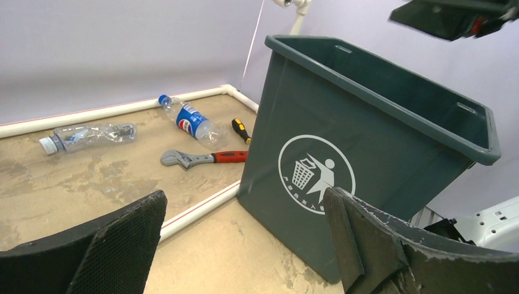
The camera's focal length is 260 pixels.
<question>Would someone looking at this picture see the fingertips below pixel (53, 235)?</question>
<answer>No</answer>
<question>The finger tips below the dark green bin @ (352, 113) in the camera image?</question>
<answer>Yes</answer>
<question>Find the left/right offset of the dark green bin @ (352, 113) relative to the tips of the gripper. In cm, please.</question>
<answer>Right 11.9 centimeters</answer>
